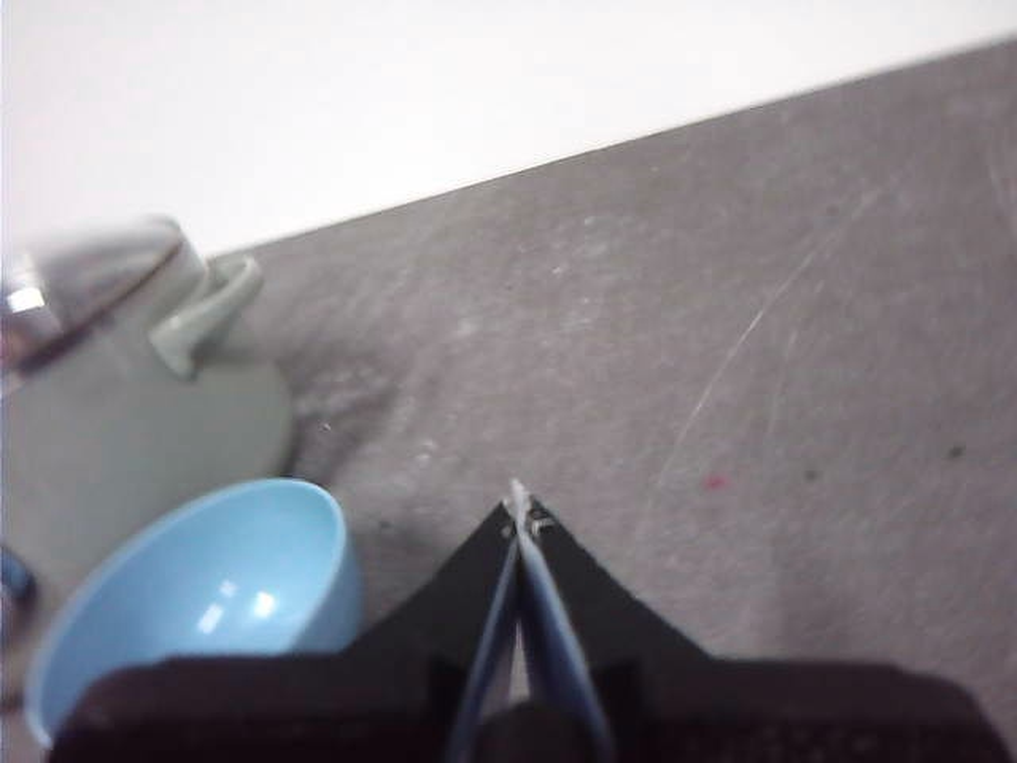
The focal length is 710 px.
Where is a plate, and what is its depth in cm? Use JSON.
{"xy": [207, 598], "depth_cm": 31.0}
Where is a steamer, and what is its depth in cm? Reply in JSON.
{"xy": [126, 398], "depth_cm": 30.3}
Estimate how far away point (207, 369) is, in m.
0.336
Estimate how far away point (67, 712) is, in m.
0.256
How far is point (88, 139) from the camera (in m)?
0.808
